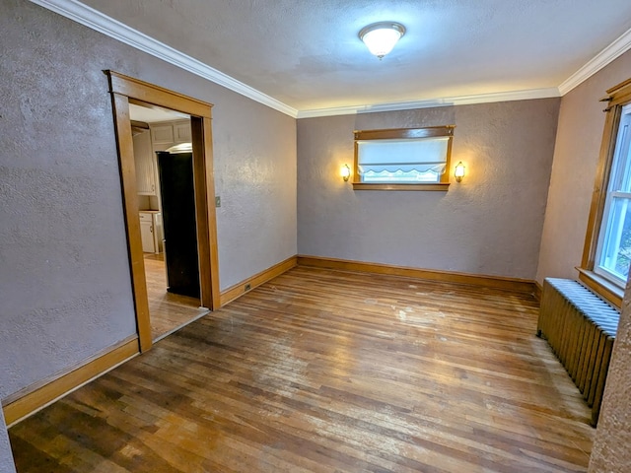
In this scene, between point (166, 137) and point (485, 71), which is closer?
point (485, 71)

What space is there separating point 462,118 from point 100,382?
16.2 ft

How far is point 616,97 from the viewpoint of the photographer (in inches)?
96.8

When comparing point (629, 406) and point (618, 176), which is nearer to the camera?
point (629, 406)

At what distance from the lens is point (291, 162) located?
4.97 meters

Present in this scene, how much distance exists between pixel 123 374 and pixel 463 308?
11.5ft

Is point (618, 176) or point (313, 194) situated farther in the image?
point (313, 194)

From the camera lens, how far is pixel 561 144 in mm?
3594

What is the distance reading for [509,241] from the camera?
4176mm

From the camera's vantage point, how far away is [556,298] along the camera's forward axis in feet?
8.55

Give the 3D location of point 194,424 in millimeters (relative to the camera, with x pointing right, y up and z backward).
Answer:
(-762, -1185, -1887)

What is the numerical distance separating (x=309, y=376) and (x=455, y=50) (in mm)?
3039

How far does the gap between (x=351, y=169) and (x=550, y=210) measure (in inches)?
107

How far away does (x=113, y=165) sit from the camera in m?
2.33

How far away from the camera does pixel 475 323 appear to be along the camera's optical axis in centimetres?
320

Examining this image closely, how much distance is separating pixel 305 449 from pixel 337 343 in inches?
45.8

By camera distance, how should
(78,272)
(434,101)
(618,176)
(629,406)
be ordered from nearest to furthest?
(629,406), (78,272), (618,176), (434,101)

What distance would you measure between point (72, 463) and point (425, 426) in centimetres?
203

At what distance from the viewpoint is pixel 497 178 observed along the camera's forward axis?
13.5 feet

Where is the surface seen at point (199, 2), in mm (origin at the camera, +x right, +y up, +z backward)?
(-753, 1523, -1944)

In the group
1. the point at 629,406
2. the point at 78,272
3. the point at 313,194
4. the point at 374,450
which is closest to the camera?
the point at 629,406

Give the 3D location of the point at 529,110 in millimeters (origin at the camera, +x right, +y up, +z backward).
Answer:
(2741, 1607, -3822)

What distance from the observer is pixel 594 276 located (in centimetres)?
260
